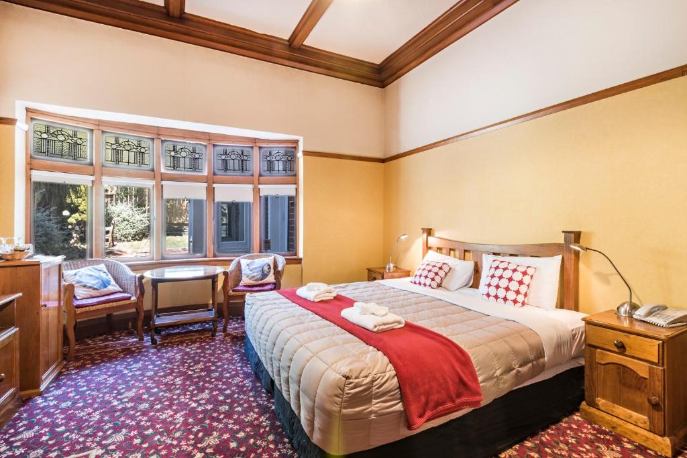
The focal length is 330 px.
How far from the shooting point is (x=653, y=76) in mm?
2396

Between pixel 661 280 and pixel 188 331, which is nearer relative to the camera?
pixel 661 280

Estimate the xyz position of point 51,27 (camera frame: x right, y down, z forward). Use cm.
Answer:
(-308, -213, 348)

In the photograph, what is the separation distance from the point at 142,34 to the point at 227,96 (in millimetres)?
1099

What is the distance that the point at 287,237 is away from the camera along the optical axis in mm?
5273

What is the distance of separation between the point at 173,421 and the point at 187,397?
0.32m

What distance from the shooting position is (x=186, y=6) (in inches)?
144

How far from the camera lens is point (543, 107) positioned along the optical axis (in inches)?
121

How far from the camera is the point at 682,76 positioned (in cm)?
226

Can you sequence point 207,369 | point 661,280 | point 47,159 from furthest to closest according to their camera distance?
point 47,159 > point 207,369 > point 661,280

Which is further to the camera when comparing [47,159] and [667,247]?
[47,159]

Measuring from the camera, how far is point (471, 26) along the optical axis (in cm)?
373

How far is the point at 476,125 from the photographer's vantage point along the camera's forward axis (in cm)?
374

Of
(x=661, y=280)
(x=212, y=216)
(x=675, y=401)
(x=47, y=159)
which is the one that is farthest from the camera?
(x=212, y=216)

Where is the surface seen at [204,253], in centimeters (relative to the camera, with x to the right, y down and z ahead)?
(-204, 36, 483)

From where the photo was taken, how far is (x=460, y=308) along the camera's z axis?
2791mm

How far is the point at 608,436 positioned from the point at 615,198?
171cm

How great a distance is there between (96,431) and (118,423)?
0.40ft

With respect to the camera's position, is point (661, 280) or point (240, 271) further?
point (240, 271)

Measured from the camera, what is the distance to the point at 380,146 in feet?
17.6

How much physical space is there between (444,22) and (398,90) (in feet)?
4.04

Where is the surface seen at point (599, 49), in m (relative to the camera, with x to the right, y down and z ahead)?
(2.09, -1.46, 2.69)

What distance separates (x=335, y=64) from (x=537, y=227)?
11.5 feet
